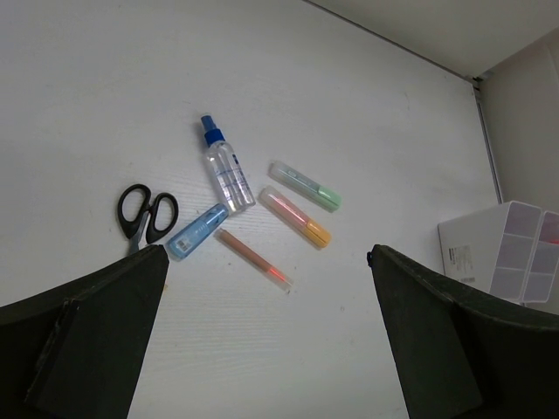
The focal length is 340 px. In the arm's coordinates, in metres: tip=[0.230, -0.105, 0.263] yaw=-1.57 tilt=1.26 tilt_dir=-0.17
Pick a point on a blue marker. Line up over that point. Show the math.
Blue marker: pixel (195, 233)
Going straight down, the gripper lands at: (162, 298)
Error right in the picture ~ 0.027 m
Error up in the picture ~ 0.072 m
Picture right, in the arm's axes = (cos(yaw), sin(yaw)) = (cos(-1.57), sin(-1.57)) = (0.001, -1.000)
Picture up, in the arm's axes = (-sin(yaw), cos(yaw)) = (1.000, 0.001)
Move = error right * picture right + error up * picture up = 0.027 * (0.001, -1.000) + 0.072 * (1.000, 0.001) = (0.072, -0.027) m
New position = tip + move = (0.230, -0.105) + (0.072, -0.027) = (0.302, -0.132) m
Length of the move = sqrt(0.072**2 + (-0.027)**2) = 0.077 m
Already lined up (within 0.02 m)? 0.077 >= 0.02, so no
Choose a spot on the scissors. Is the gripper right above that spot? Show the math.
Scissors: pixel (133, 229)
Going straight down, the gripper lands at: (162, 298)
Error right in the picture ~ -0.038 m
Error up in the picture ~ 0.070 m
Picture right, in the arm's axes = (cos(yaw), sin(yaw)) = (cos(-1.57), sin(-1.57)) = (0.001, -1.000)
Picture up, in the arm's axes = (-sin(yaw), cos(yaw)) = (1.000, 0.001)
Move = error right * picture right + error up * picture up = -0.038 * (0.001, -1.000) + 0.070 * (1.000, 0.001) = (0.070, 0.038) m
New position = tip + move = (0.230, -0.105) + (0.070, 0.038) = (0.300, -0.067) m
Length of the move = sqrt(0.070**2 + 0.038**2) = 0.080 m
Lined up (within 0.02 m)? 0.080 >= 0.02, so no
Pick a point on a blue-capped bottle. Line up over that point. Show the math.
Blue-capped bottle: pixel (230, 181)
Going straight down, the gripper lands at: (162, 298)
Error right in the picture ~ 0.061 m
Error up in the picture ~ 0.140 m
Picture right, in the arm's axes = (cos(yaw), sin(yaw)) = (cos(-1.57), sin(-1.57)) = (0.001, -1.000)
Picture up, in the arm's axes = (-sin(yaw), cos(yaw)) = (1.000, 0.001)
Move = error right * picture right + error up * picture up = 0.061 * (0.001, -1.000) + 0.140 * (1.000, 0.001) = (0.140, -0.061) m
New position = tip + move = (0.230, -0.105) + (0.140, -0.061) = (0.370, -0.166) m
Length of the move = sqrt(0.140**2 + (-0.061)**2) = 0.153 m
Already lined up (within 0.02 m)? 0.153 >= 0.02, so no
